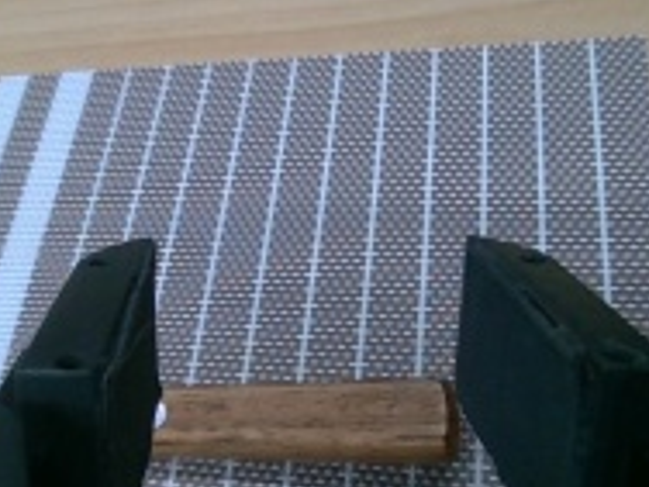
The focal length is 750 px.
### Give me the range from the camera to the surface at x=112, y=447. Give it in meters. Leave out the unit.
0.072

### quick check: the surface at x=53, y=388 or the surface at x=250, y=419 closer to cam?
surface at x=53, y=388

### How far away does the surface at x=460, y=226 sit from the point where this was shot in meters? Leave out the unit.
0.180

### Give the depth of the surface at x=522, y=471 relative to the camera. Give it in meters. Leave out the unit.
0.086

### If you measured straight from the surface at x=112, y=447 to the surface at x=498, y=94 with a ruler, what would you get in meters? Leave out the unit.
0.150

